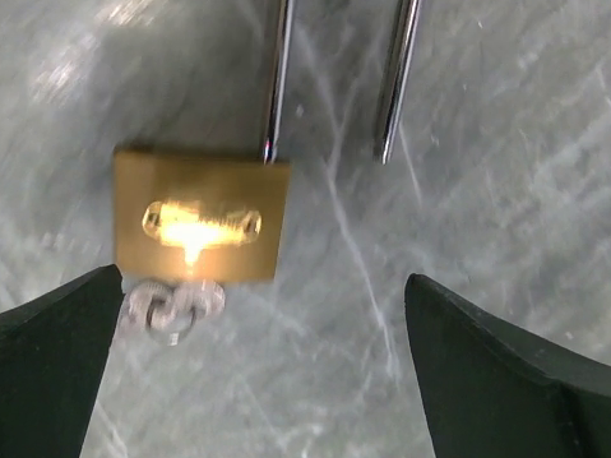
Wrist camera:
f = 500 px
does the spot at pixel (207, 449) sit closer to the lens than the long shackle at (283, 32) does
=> no
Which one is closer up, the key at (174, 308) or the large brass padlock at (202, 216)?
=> the large brass padlock
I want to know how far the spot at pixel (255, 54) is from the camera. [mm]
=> 158 millimetres
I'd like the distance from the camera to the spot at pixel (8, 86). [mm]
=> 151 millimetres
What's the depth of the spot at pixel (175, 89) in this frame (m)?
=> 0.159 metres
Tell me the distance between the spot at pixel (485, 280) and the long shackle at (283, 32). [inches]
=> 5.1 inches
